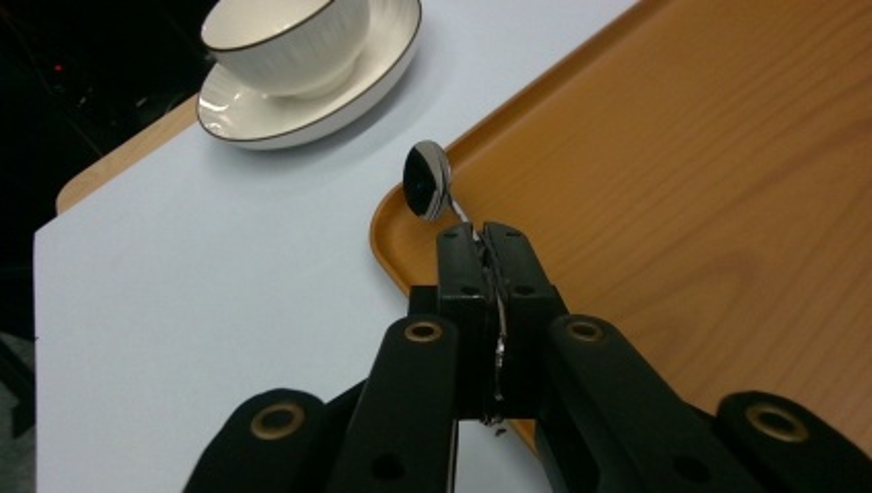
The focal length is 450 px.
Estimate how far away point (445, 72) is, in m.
0.311
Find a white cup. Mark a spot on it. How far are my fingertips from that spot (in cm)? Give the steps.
Where the fingertips would meet: pixel (474, 276), depth: about 11.4 cm
White cup: pixel (286, 44), depth: about 26.5 cm
Ahead = object depth - fingertip depth = 26.5 - 11.4 = 15.1 cm
Right of the fingertips: about -9.8 cm
Down from the fingertips: about -12.8 cm
Total distance = sqrt(ahead^2 + right^2 + down^2) = sqrt(15.1^2 + (-9.8)^2 + (-12.8)^2) = 22.1 cm
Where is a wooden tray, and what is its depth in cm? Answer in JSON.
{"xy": [673, 161], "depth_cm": 21.2}
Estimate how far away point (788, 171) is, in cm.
19.1
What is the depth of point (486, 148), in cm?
25.2
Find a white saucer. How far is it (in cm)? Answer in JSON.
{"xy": [256, 120], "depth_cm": 33.2}
